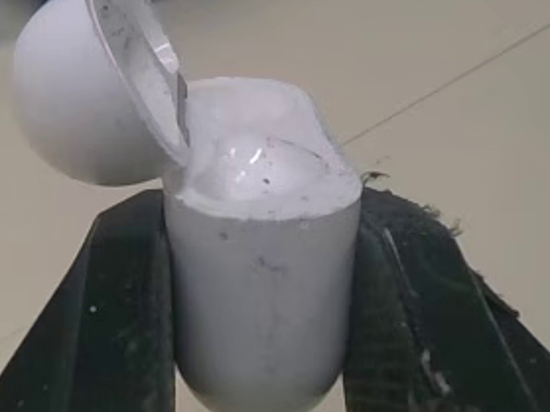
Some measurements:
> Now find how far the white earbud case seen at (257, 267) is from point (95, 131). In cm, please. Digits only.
2.1
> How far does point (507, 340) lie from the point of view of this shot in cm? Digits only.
6.9
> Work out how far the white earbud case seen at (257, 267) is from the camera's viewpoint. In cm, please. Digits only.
7.4
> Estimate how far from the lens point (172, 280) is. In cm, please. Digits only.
8.0
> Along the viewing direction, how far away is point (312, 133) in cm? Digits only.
8.8
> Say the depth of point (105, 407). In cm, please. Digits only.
6.0
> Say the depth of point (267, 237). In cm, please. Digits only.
7.3
